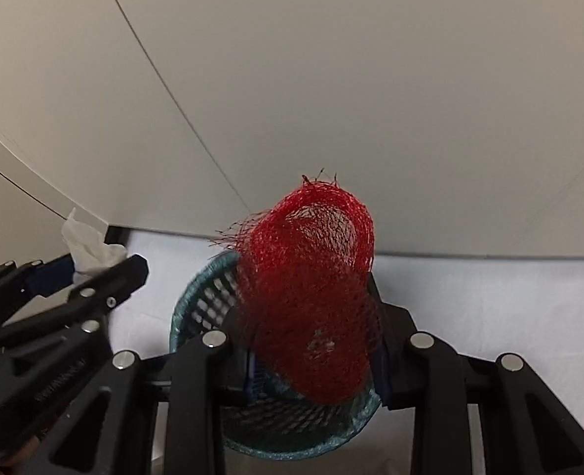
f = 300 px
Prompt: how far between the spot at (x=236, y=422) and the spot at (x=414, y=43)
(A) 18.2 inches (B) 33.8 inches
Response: A

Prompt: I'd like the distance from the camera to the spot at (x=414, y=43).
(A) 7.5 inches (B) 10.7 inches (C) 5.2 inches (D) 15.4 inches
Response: C

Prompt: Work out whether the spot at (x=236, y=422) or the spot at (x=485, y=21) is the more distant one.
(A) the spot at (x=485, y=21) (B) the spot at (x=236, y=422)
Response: B

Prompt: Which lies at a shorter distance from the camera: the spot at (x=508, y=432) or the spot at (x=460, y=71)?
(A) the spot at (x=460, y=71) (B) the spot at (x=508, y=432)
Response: B

